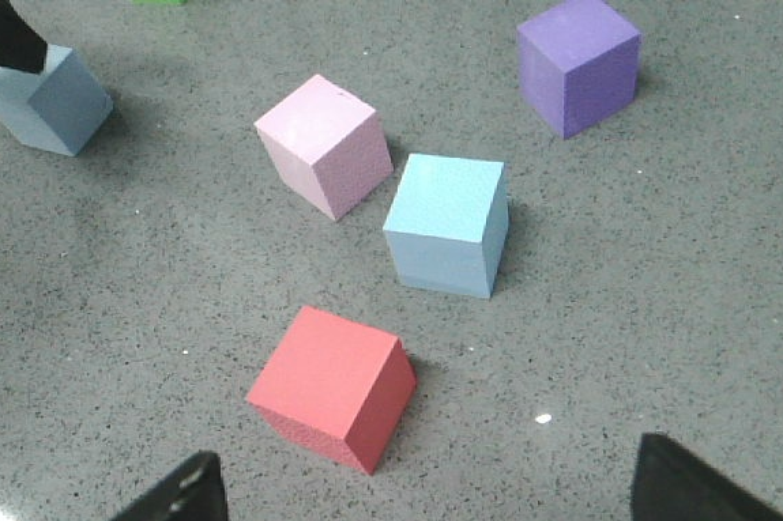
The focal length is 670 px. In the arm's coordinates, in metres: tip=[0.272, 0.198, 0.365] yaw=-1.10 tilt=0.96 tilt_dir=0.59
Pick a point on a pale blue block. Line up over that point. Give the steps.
Pale blue block: at (448, 222)
Where the gripper would land: below the image
Error right in the image ≈ -0.020 m
Error up in the image ≈ 0.219 m
Image right, in the arm's axes = (cos(yaw), sin(yaw)) = (cos(-1.10), sin(-1.10)) = (0.454, -0.891)
Image up, in the arm's axes = (-sin(yaw), cos(yaw)) = (0.891, 0.454)
Move = error right × image right + error up × image up = -0.020 × (0.454, -0.891) + 0.219 × (0.891, 0.454) = (0.186, 0.117) m
New position = tip + move = (0.272, 0.198) + (0.186, 0.117) = (0.458, 0.315) m
Length of the move = √(0.186² + 0.117²) = 0.220 m
Already lined up (within 0.02 m)? 0.220 ≥ 0.02, so no
